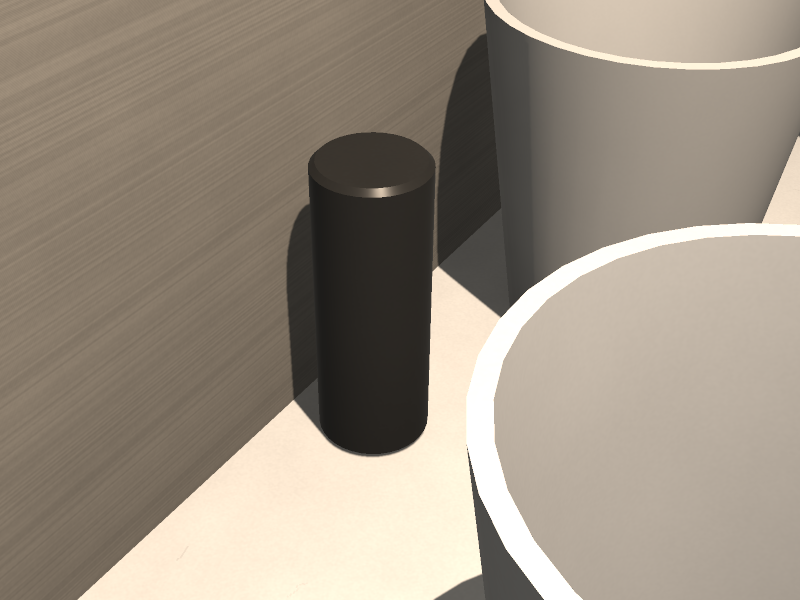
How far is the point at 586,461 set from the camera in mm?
157

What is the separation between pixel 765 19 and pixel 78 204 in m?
0.172

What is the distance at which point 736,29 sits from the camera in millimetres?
273

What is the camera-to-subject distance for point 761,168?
23.8 cm

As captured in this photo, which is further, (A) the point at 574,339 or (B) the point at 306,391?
(B) the point at 306,391

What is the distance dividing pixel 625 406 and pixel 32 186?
0.096 metres

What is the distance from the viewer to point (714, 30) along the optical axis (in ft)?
0.909

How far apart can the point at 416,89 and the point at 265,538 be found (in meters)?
0.112

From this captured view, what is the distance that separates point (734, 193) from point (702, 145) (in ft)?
0.061

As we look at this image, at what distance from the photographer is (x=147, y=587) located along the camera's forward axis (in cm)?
22.0

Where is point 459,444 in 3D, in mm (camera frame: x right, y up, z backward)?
(14, -33, -254)

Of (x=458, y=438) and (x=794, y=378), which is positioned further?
(x=458, y=438)

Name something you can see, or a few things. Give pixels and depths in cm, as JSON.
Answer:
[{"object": "cylinder", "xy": [372, 288], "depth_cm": 22.2}]

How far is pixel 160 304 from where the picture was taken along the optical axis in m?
0.209

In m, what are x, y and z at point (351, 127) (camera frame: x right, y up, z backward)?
(-0.011, 0.039, -0.247)

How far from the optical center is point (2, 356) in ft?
0.584

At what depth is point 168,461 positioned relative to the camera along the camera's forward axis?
0.228 m

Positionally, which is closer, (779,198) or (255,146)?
(255,146)
